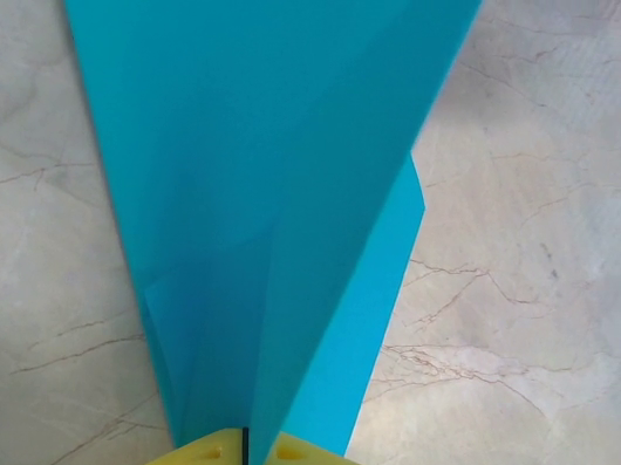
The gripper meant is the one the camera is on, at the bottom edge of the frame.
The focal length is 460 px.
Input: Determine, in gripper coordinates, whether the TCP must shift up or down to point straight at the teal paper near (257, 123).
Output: up
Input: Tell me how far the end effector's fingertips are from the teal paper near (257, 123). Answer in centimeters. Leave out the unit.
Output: 7.6
